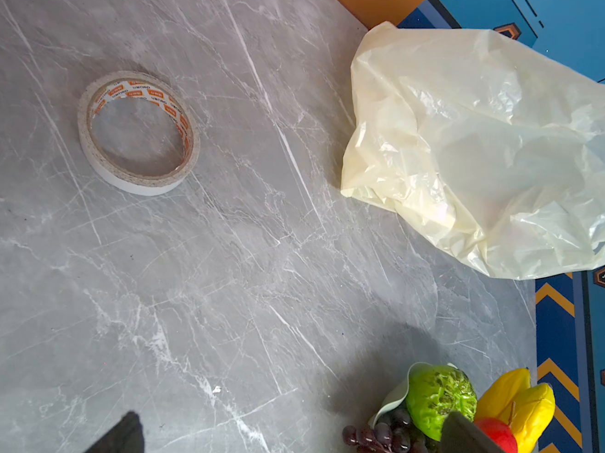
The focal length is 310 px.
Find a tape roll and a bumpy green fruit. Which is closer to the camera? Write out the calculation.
Tape roll: at (123, 84), depth ≈ 26.0 cm
Bumpy green fruit: at (441, 390), depth ≈ 31.1 cm
Comparison: 26.0 < 31.1
Closer to the camera: tape roll
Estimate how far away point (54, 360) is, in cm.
23.0
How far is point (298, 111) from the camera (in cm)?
38.3
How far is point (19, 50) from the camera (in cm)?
23.9
